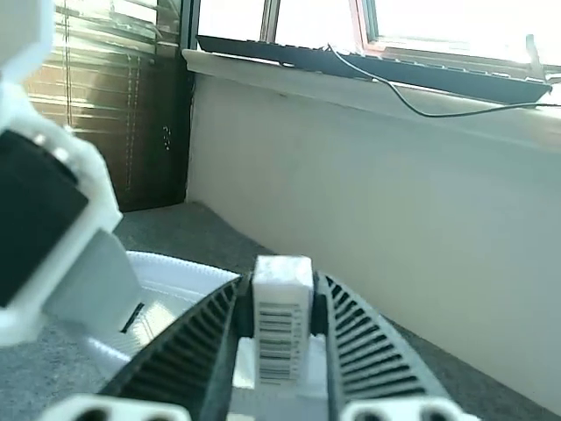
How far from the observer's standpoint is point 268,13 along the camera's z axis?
74.3cm

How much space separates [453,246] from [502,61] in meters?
0.507

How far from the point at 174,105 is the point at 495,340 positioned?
57.4 centimetres

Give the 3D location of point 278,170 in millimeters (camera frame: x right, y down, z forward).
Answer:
(-18, -57, 551)

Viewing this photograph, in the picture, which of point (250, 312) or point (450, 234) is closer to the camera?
point (250, 312)

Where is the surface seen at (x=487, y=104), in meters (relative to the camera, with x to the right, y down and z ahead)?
(0.166, -0.090, 0.334)

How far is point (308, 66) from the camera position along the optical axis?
45.0cm

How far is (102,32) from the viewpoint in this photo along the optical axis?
1.919ft

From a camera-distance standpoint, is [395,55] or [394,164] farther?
[395,55]

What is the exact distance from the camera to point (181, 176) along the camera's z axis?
2.348 feet

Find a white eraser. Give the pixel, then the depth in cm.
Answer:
[280,315], 11.9 cm

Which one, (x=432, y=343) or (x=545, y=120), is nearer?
(x=545, y=120)

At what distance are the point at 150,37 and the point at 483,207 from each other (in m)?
0.550

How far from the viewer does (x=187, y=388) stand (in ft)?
0.267

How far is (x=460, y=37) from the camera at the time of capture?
77.6cm

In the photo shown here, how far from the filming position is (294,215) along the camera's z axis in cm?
54.7

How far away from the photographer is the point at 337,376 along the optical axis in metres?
0.085

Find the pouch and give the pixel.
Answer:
(156, 317)

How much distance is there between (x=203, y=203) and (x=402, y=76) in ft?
1.350
